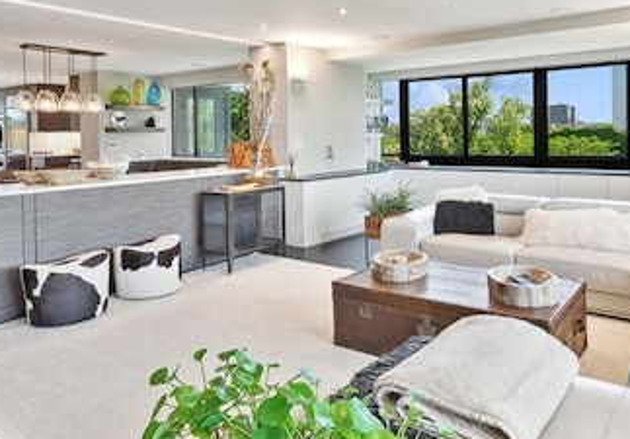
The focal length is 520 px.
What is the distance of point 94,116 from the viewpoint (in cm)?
846

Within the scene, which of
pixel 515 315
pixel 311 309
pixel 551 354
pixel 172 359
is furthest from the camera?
pixel 311 309

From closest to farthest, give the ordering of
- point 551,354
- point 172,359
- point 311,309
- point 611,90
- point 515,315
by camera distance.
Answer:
point 551,354, point 515,315, point 172,359, point 311,309, point 611,90

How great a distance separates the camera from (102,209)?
459 cm

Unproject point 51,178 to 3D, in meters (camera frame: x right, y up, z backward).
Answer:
(-2.23, 0.39, -4.61)

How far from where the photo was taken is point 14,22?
4.97 meters

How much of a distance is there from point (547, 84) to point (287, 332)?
5231 millimetres

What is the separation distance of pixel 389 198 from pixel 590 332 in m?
3.23

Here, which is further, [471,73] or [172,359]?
[471,73]

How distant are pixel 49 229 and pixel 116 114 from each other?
4.68m

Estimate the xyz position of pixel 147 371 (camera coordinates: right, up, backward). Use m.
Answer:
(-0.93, -0.82, -3.15)

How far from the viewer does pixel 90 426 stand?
103 inches

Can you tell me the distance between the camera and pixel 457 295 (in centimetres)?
303

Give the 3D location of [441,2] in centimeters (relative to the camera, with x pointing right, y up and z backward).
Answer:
(113, 193, -434)

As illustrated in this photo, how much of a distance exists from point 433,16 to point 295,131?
2320 mm

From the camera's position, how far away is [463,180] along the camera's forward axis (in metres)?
6.92

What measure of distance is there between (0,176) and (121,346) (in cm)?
485

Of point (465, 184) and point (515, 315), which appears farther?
point (465, 184)

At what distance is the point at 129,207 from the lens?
4789mm

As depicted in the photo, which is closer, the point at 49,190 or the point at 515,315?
the point at 515,315

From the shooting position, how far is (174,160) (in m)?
8.12

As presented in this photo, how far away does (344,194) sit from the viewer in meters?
6.78

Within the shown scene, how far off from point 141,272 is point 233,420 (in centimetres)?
352
